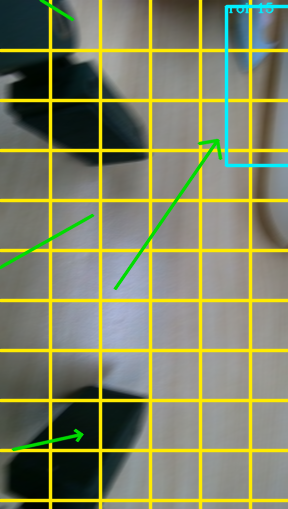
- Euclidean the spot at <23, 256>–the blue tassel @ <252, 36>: 5.8 in
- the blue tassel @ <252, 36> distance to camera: 5.0 in
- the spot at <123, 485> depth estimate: 4.1 in
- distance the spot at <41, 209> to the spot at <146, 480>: 4.6 in
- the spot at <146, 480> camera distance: 4.3 in
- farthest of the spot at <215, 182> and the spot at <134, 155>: the spot at <215, 182>
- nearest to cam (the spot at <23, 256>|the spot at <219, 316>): the spot at <23, 256>
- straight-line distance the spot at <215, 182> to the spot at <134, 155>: 2.3 in
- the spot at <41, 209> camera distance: 3.5 in
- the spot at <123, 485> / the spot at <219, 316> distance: 3.1 in
